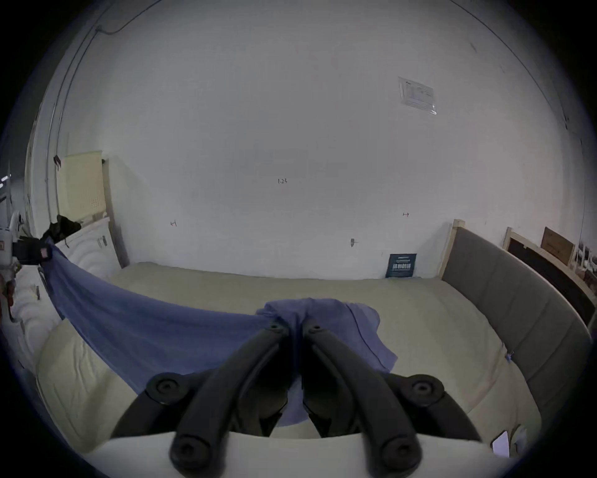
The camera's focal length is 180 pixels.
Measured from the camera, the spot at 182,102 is 24.0 inches away.
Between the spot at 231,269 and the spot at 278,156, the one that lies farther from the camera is the spot at 231,269.
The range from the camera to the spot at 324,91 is 23.3 inches.
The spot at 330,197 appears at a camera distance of 30.1 inches.
